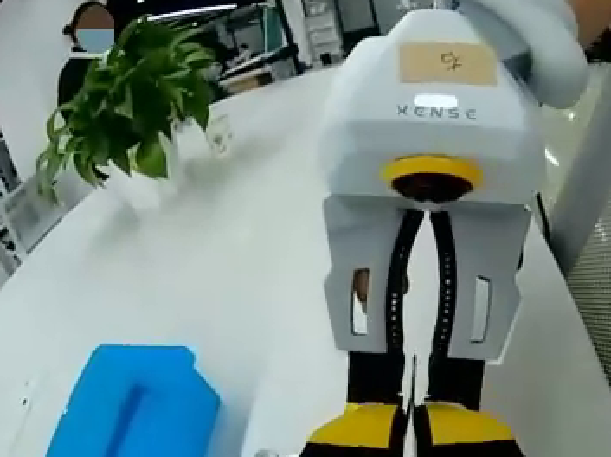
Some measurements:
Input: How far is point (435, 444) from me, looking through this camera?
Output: about 7.3 centimeters
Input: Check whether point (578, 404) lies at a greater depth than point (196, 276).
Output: no
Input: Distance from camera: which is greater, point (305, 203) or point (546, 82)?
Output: point (305, 203)
